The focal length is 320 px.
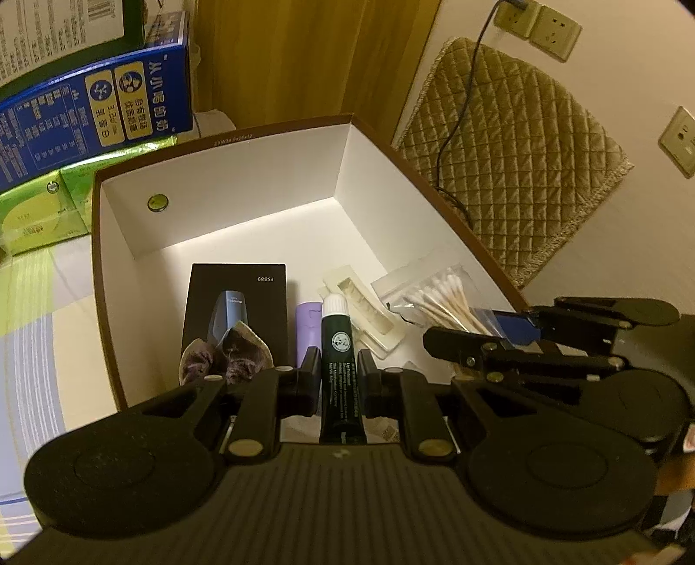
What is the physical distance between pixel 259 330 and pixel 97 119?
24.2cm

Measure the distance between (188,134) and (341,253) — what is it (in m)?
0.203

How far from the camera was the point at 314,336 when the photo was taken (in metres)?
0.255

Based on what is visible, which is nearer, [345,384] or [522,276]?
[345,384]

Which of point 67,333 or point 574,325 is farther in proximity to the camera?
point 67,333

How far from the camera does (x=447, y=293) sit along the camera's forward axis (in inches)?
7.44

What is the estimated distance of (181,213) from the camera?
28.1cm

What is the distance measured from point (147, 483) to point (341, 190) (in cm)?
35.5

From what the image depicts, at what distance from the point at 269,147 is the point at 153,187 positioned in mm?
111

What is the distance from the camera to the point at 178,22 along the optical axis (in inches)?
9.59

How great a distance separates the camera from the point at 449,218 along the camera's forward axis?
0.241 metres

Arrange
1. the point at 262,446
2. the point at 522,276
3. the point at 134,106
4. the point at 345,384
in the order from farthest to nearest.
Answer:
the point at 522,276 > the point at 134,106 > the point at 345,384 > the point at 262,446

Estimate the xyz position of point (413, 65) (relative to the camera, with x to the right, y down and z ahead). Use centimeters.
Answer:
(17.0, -49.9, 63.2)

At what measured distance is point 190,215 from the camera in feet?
0.953

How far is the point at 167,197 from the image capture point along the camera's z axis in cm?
25.7

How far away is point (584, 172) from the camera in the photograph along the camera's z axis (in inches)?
15.52

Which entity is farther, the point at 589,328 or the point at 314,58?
the point at 314,58

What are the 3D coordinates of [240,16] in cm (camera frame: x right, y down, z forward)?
(-15.3, -39.4, 35.4)

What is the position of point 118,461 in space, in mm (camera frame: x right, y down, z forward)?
(-45, 37, 46)

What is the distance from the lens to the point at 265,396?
0.084 metres

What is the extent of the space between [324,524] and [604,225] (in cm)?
65.5

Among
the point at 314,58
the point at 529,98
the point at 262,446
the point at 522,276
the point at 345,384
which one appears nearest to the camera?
the point at 262,446

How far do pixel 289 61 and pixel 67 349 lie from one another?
540mm
